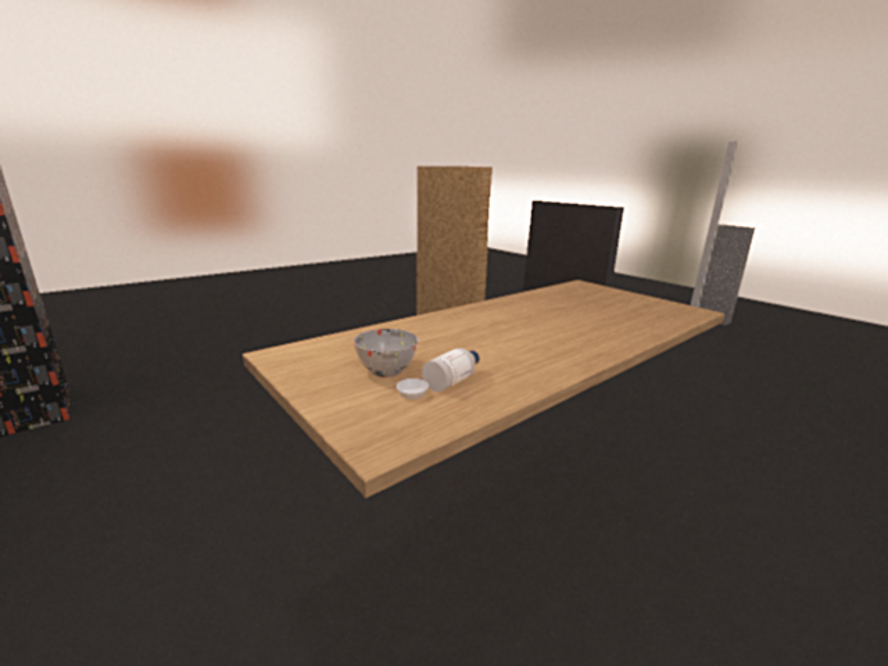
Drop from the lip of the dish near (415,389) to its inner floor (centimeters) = 1.3
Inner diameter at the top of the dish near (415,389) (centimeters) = 5.6
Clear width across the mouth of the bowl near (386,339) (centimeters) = 12.3
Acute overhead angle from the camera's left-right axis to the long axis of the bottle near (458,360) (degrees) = 50
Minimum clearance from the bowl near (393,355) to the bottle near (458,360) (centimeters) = 4.1
